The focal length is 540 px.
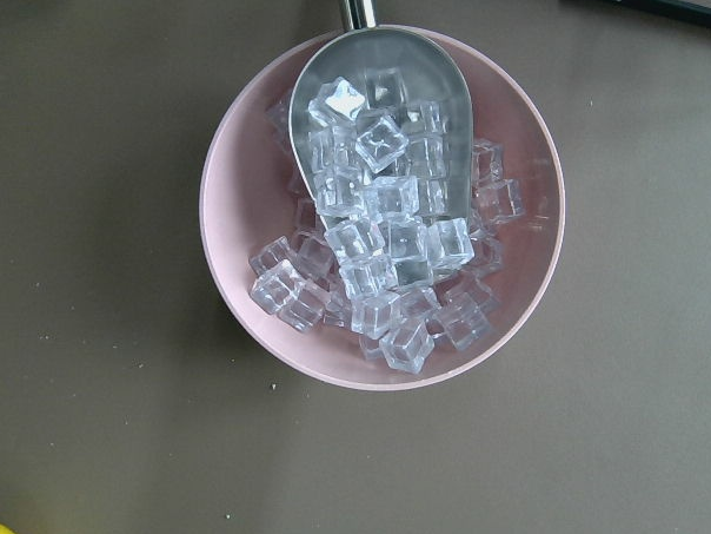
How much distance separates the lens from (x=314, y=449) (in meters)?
0.391

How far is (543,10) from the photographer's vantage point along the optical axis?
38.4 cm

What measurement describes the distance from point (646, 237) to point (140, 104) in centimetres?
37.5

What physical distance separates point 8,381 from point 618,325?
1.452ft

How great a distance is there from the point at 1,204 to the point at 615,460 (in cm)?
48.0

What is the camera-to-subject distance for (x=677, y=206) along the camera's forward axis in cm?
37.9

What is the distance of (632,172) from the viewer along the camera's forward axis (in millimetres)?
380

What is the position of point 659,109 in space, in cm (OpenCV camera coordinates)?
(21.4, -11.1, 38.0)

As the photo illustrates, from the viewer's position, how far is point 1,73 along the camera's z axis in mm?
403

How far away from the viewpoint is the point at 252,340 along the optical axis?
39.4 cm

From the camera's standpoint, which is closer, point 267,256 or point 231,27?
point 267,256

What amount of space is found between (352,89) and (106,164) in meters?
0.209

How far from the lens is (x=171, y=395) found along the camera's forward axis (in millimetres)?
397

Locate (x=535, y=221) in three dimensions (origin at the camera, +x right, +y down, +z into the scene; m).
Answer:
(0.105, -0.027, 0.319)

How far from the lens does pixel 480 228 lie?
336 millimetres

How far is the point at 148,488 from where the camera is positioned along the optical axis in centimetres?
39.7

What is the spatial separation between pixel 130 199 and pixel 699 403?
1.412 ft

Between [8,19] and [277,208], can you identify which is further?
[8,19]

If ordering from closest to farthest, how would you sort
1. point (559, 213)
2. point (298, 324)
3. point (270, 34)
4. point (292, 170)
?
1. point (559, 213)
2. point (298, 324)
3. point (292, 170)
4. point (270, 34)

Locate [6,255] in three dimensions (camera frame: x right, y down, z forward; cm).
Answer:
(-25.8, -0.9, 40.3)

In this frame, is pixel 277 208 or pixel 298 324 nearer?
pixel 298 324

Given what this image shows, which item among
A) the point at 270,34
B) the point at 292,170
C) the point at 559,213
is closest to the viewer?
the point at 559,213

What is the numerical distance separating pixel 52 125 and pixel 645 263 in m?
0.439
